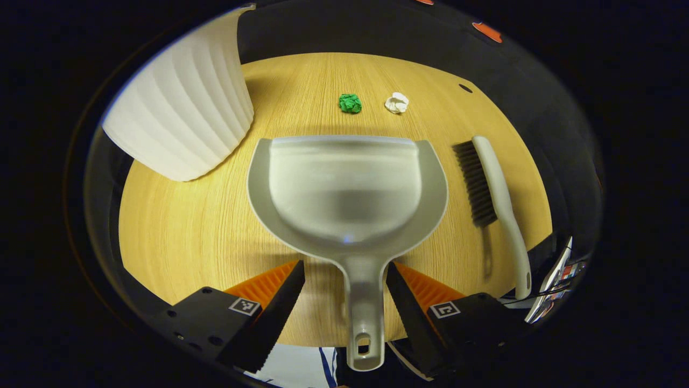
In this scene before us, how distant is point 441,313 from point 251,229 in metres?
0.19

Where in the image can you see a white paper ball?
(397, 102)

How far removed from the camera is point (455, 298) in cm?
7.3

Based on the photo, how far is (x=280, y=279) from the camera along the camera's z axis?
0.339 feet

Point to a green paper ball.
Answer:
(350, 102)

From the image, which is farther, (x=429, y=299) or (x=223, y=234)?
(x=223, y=234)

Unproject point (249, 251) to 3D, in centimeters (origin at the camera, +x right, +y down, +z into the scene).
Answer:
(-10.5, 7.0, 16.2)

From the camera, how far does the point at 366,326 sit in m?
0.09

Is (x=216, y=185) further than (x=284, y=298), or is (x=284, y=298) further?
(x=216, y=185)

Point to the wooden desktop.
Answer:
[178, 232]

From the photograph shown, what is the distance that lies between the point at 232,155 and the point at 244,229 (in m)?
0.12

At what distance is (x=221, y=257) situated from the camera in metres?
0.15

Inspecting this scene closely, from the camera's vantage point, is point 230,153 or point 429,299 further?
point 230,153

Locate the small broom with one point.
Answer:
[492,199]

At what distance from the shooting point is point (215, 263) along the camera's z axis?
5.98 inches

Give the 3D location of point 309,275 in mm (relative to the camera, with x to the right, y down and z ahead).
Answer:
(-35, 91, 156)

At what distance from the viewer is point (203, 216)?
0.555 ft

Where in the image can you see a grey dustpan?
(347, 188)

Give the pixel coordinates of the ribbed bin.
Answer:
[183,108]

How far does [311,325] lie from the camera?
0.14 metres

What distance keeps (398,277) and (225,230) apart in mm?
192

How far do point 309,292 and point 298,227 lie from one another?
0.08 meters

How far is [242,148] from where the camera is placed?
0.20 m
